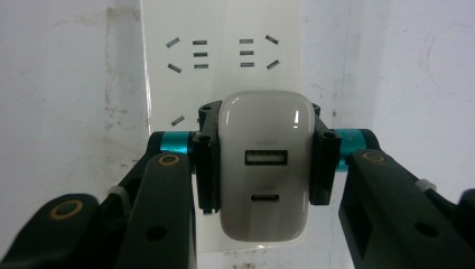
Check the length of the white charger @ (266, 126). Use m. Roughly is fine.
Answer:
Around 0.06 m.
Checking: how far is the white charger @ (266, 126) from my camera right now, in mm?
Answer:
Around 88 mm.
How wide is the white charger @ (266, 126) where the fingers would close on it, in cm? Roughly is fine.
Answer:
Around 3 cm.
